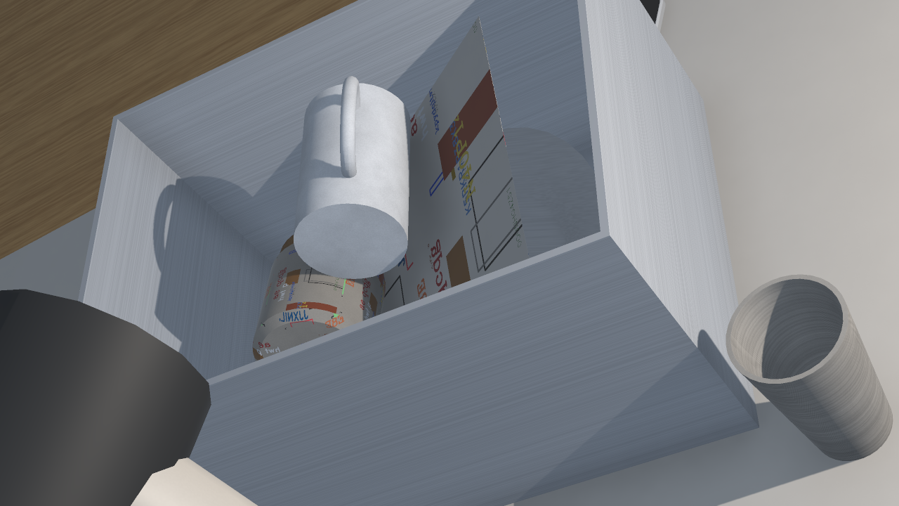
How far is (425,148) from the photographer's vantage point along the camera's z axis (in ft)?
3.444

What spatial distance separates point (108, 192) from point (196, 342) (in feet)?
0.436

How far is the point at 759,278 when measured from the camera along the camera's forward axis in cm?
102.0

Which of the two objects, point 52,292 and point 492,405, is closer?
point 492,405

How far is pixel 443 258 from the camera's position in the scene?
3.288 ft

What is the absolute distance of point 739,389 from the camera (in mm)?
940

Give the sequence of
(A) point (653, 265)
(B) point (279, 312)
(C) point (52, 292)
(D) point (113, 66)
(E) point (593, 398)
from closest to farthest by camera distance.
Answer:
(A) point (653, 265)
(E) point (593, 398)
(B) point (279, 312)
(C) point (52, 292)
(D) point (113, 66)

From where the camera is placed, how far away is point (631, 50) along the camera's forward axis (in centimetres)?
99.4

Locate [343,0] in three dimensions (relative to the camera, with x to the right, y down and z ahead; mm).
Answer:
(-201, -477, 2810)

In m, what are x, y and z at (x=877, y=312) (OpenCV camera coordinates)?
(0.275, 0.038, 0.955)

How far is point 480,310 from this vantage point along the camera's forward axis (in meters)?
0.856

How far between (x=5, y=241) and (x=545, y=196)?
213.1 cm

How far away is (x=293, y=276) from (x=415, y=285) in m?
0.085

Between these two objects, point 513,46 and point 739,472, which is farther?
point 513,46

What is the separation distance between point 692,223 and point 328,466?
0.946 ft

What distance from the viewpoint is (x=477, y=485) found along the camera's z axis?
100.3 cm

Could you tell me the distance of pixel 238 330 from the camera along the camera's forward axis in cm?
119.7

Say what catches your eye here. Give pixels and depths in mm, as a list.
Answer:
- cup (796, 343): 898 mm
